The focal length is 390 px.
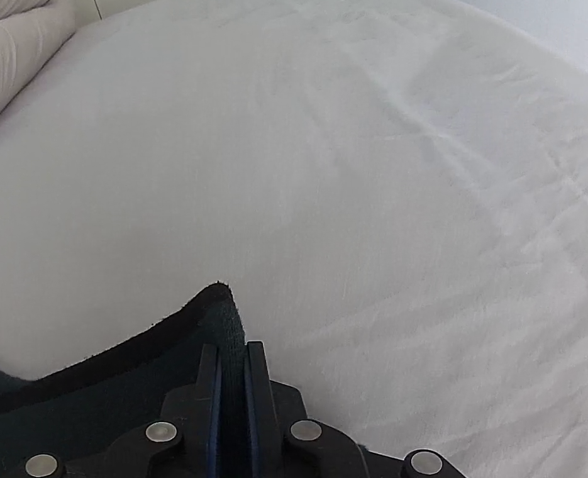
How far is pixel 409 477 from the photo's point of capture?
6.8 cm

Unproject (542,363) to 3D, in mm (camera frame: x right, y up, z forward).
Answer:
(104, -48, 130)

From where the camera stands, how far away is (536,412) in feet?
0.382

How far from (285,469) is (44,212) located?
270mm

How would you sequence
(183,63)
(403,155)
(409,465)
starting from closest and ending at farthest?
(409,465) < (403,155) < (183,63)

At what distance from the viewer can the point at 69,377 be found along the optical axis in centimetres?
14.6

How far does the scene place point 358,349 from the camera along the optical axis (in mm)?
149

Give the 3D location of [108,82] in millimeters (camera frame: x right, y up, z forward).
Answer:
(-245, 218, 455)

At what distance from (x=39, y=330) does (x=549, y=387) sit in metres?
0.244

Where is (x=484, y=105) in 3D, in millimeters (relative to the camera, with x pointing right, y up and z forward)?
(159, 110, 280)

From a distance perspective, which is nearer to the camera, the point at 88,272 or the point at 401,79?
the point at 88,272

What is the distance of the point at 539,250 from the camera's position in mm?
171

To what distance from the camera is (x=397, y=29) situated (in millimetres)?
454

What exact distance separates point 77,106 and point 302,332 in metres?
0.424

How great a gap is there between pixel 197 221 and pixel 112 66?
1.484 feet

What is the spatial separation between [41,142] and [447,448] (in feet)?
1.464

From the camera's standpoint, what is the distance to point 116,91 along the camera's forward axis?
423mm

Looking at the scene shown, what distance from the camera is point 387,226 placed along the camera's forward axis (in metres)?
0.196

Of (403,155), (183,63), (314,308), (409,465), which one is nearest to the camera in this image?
(409,465)

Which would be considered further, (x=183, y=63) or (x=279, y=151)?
(x=183, y=63)

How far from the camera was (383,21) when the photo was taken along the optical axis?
0.496 m

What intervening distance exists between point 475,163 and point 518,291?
0.329 feet

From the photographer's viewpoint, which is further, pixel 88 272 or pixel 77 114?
pixel 77 114
